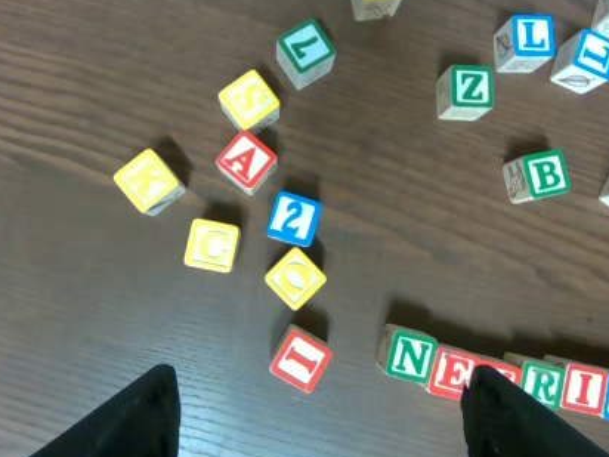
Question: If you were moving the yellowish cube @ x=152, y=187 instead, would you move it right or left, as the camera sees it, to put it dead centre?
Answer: right

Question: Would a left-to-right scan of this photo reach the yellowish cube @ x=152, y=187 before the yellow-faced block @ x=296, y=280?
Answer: yes

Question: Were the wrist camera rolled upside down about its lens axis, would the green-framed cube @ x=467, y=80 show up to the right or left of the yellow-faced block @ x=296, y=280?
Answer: left

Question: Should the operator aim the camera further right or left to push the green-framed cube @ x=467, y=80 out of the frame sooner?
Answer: left

